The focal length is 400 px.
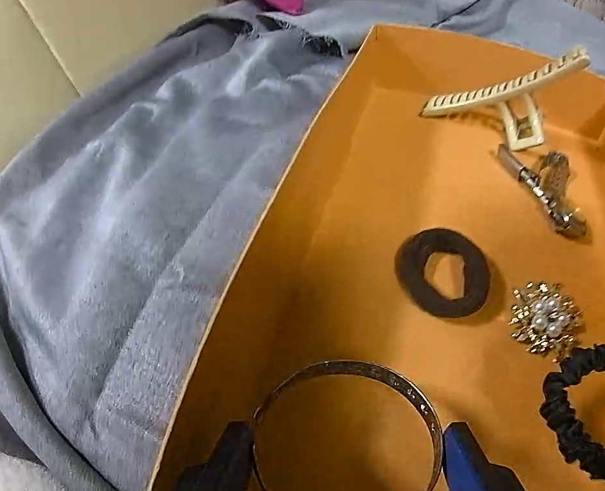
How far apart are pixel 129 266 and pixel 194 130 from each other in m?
0.123

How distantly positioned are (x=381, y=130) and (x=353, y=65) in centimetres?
6.1

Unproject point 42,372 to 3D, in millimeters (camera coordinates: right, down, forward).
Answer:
(-161, 67, 195)

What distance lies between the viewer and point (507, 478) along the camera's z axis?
74 mm

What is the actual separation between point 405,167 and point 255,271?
5.50 inches

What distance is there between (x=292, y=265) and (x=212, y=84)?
264 millimetres

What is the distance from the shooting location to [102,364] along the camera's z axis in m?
0.188

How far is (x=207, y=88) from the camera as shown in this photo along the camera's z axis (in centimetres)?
36.0

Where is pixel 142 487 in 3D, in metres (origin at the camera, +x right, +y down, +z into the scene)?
(-0.084, 0.114, 0.158)

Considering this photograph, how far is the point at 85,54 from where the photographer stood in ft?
1.088

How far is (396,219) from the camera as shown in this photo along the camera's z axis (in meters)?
0.211

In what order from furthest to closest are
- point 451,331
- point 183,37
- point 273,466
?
point 183,37
point 451,331
point 273,466

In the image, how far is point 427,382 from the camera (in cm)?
15.0

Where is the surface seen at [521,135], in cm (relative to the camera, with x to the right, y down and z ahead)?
(14.7, -8.4, 23.9)

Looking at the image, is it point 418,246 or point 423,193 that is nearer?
point 418,246

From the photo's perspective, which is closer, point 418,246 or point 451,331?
point 451,331

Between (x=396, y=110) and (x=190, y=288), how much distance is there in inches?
7.77

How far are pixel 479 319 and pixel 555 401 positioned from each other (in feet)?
0.216

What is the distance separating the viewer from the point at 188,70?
368 mm

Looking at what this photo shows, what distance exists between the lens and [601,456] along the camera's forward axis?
0.274ft

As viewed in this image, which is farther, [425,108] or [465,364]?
[425,108]

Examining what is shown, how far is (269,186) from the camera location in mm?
246

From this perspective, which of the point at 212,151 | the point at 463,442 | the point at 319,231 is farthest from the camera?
the point at 212,151
